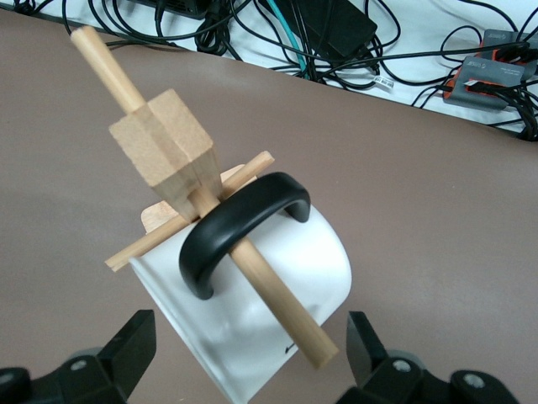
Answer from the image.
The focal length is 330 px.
Going by the hand-eye camera, the hand must shift toward the black loop handle near [275, 191] up.
From the hand's current position, the black loop handle near [275, 191] is to the right.
